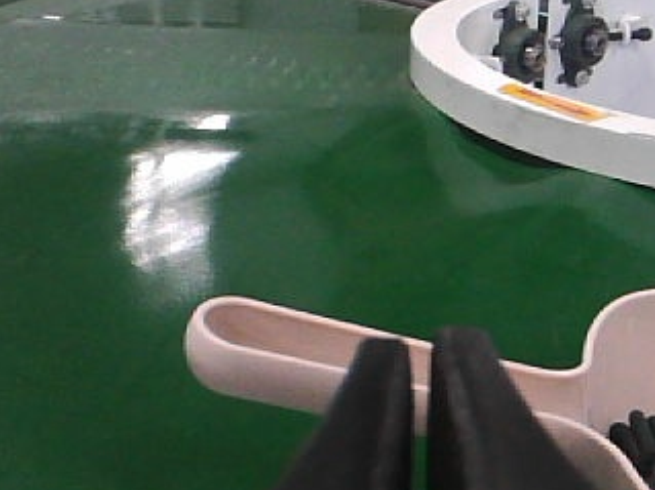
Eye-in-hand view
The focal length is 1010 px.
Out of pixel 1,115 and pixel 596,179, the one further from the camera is pixel 1,115.
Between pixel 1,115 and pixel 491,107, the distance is 356 millimetres.
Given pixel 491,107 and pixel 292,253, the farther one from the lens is pixel 491,107.
